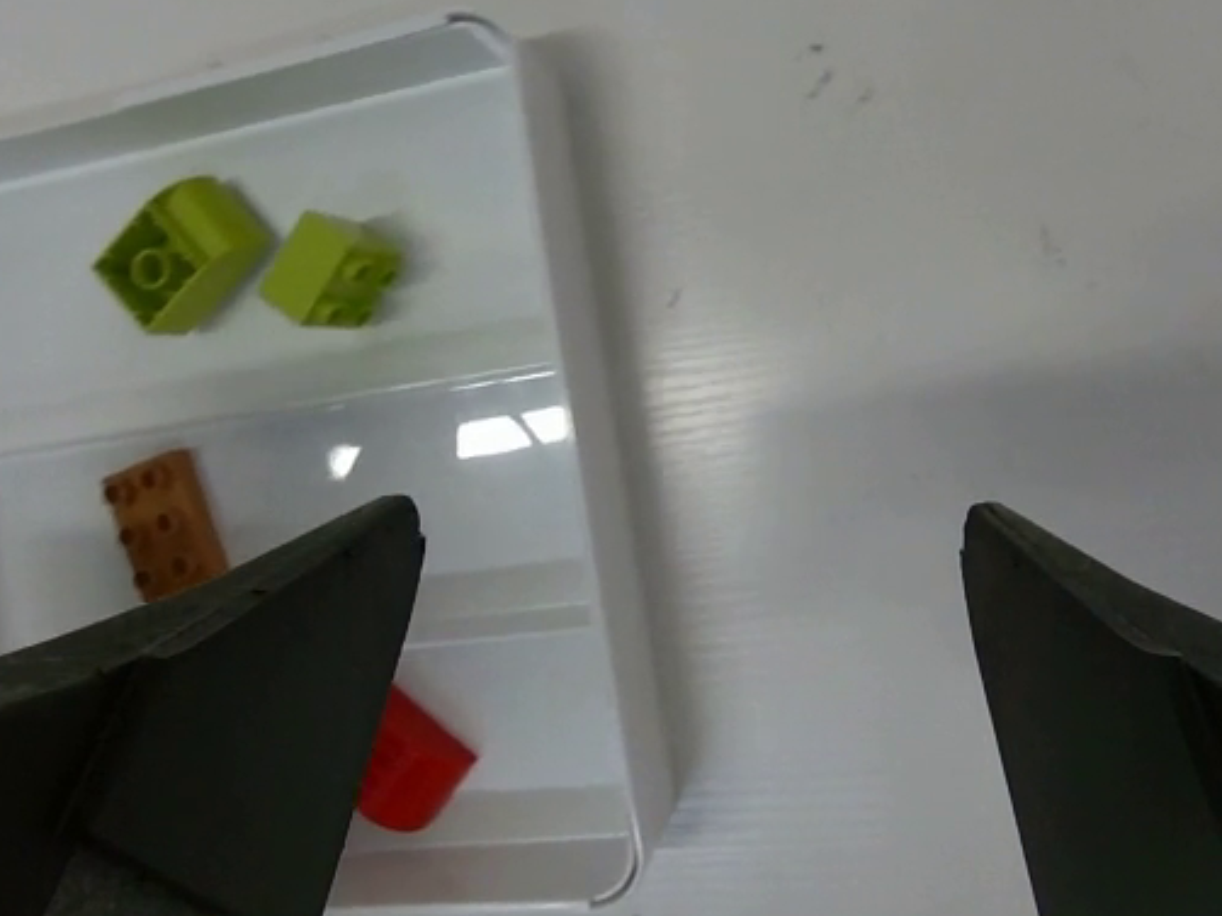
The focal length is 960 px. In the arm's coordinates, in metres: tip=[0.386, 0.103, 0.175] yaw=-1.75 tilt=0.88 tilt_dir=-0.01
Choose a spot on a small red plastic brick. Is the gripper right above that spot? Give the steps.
Small red plastic brick: pixel (419, 761)
Spot straight below the gripper: (809, 456)
Offset right in the picture ≈ -0.126 m
Offset up in the picture ≈ -0.101 m
Picture right, in the arm's axes = (cos(yaw), sin(yaw)) = (cos(-1.75), sin(-1.75)) = (-0.178, -0.984)
Picture up, in the arm's axes = (-sin(yaw), cos(yaw)) = (0.984, -0.178)
Move = offset right × picture right + offset up × picture up = -0.126 × (-0.178, -0.984) + (-0.101) × (0.984, -0.178) = (-0.077, 0.142) m
Target = tip + move = (0.386, 0.103) + (-0.077, 0.142) = (0.309, 0.245) m
Distance to move = √((-0.077)² + 0.142²) = 0.162 m
Lined up (within 0.02 m)? 0.162 ≥ 0.02, so no
